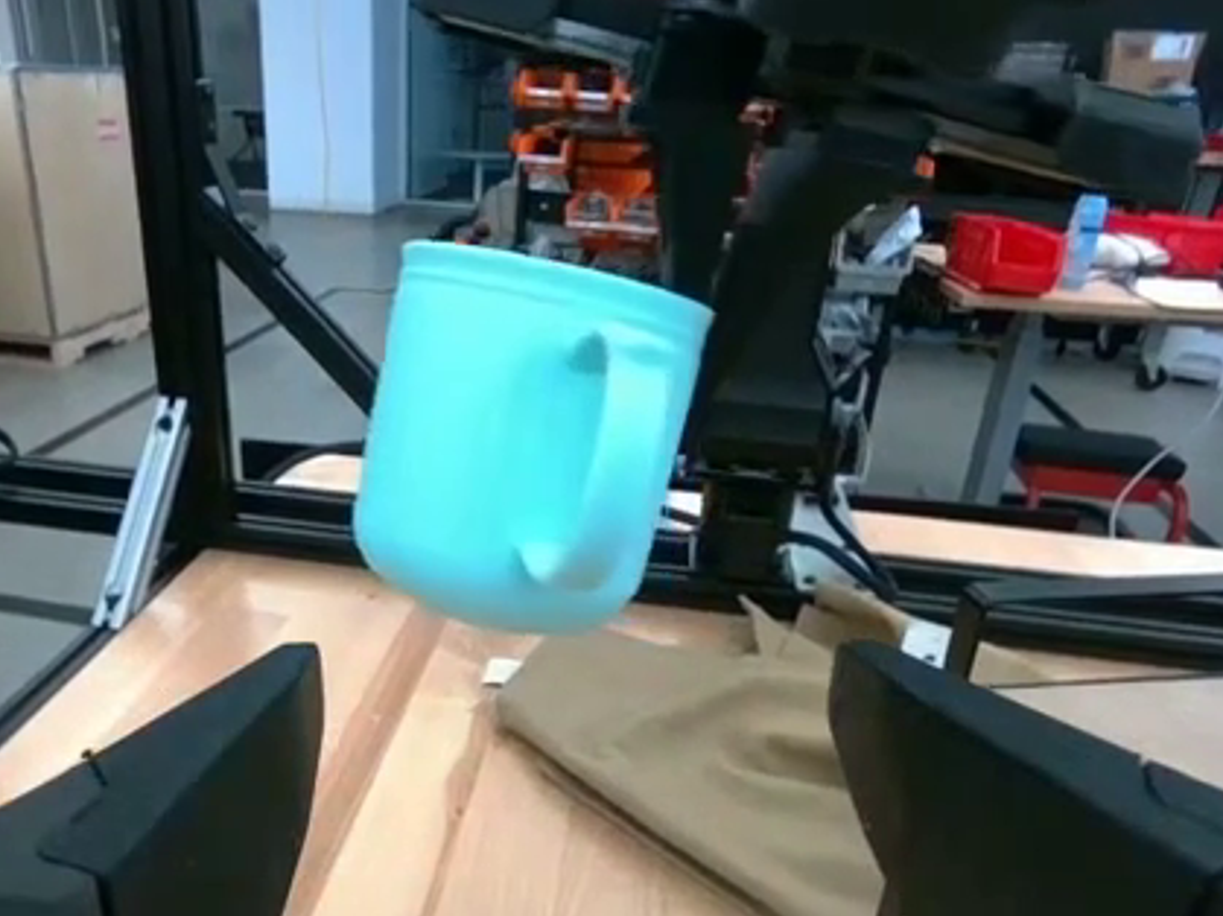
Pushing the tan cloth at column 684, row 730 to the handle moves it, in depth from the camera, closer
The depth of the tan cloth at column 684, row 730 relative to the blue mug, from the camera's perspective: farther.
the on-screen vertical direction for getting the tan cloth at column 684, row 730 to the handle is up
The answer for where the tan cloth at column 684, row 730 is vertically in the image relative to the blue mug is down.
